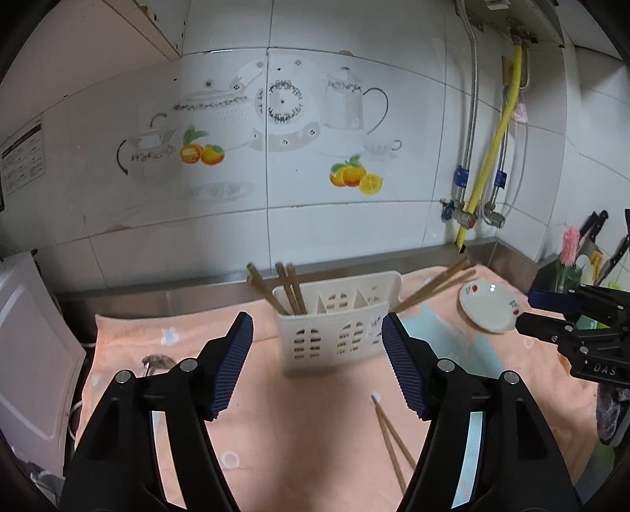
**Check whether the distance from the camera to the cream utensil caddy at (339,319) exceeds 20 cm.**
yes

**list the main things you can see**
white basket, chopsticks, plate, ladle, peach cloth, yellow pipe, knives, black grippers

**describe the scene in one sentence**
Two black robot grippers face a kitchen counter covered with a peach cloth, with a white slotted basket holding chopsticks, a small plate and a tiled wall behind.

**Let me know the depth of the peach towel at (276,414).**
approx. 28.9 cm

